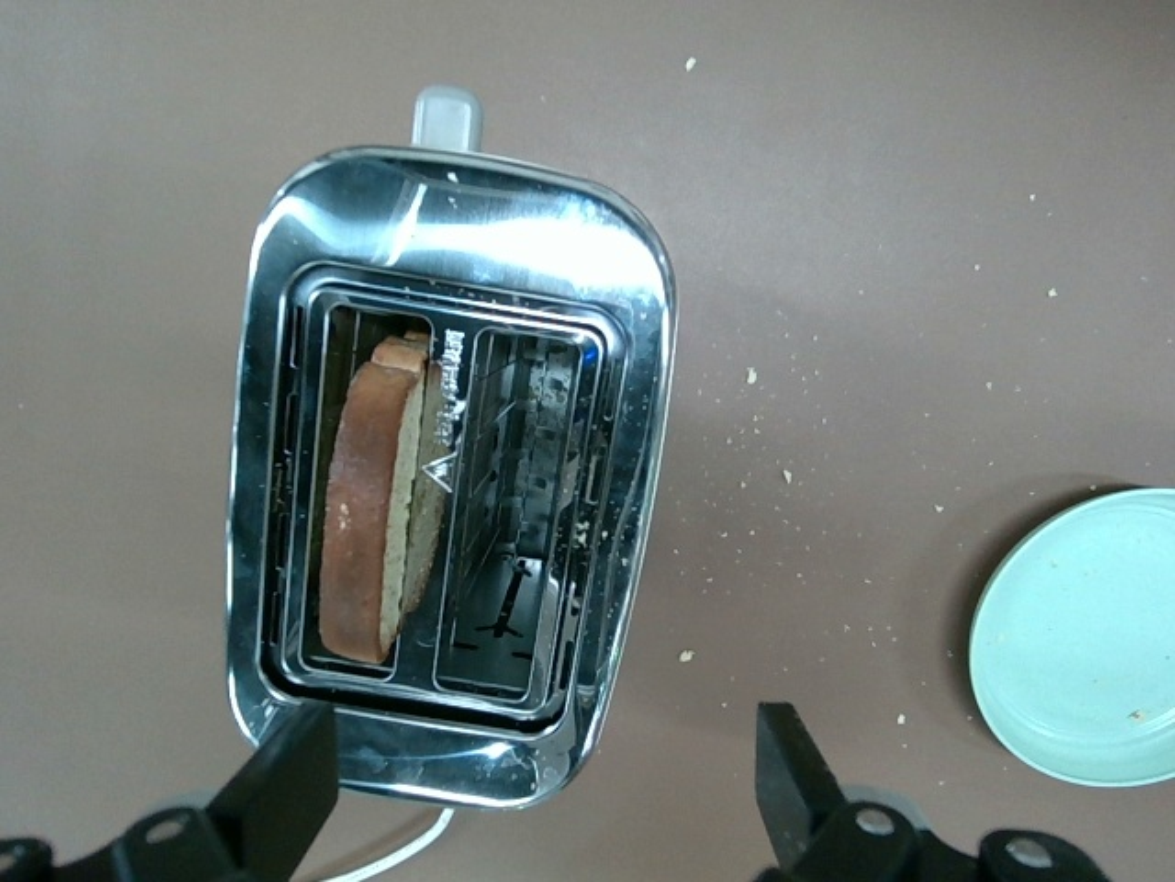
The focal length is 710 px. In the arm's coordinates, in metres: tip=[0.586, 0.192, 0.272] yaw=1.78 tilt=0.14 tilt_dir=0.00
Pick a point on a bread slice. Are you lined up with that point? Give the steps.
Bread slice: at (377, 441)
Spot straight below the gripper: (572, 558)
Error right in the image ≈ -0.054 m
Error up in the image ≈ 0.052 m
Image right, in the arm's axes = (cos(yaw), sin(yaw)) = (cos(1.78), sin(1.78)) = (-0.208, 0.978)
Image up, in the arm's axes = (-sin(yaw), cos(yaw)) = (-0.978, -0.208)
Move = error right · image right + error up · image up = -0.054 · (-0.208, 0.978) + 0.052 · (-0.978, -0.208) = (-0.040, -0.064) m
Goal = tip + move = (0.586, 0.192) + (-0.040, -0.064) = (0.546, 0.128) m
Distance to move = √((-0.040)² + (-0.064)²) = 0.075 m
Lined up (within 0.02 m)? 0.075 ≥ 0.02, so no
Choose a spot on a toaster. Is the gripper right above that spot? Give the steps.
Toaster: at (524, 274)
Spot straight below the gripper: (572, 558)
Error right in the image ≈ -0.014 m
Error up in the image ≈ 0.100 m
Image right, in the arm's axes = (cos(yaw), sin(yaw)) = (cos(1.78), sin(1.78)) = (-0.208, 0.978)
Image up, in the arm's axes = (-sin(yaw), cos(yaw)) = (-0.978, -0.208)
Move = error right · image right + error up · image up = -0.014 · (-0.208, 0.978) + 0.100 · (-0.978, -0.208) = (-0.095, -0.034) m
Goal = tip + move = (0.586, 0.192) + (-0.095, -0.034) = (0.491, 0.158) m
Distance to move = √((-0.095)² + (-0.034)²) = 0.101 m
Lined up (within 0.02 m)? 0.101 ≥ 0.02, so no
